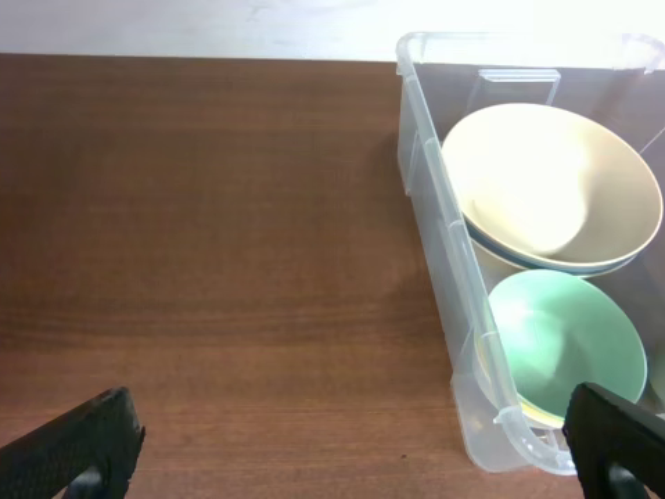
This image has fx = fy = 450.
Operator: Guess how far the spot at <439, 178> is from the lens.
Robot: roughly 32.2 centimetres
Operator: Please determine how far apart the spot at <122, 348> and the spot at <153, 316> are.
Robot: roughly 3.5 centimetres
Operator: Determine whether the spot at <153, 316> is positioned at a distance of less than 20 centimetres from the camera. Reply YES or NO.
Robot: NO
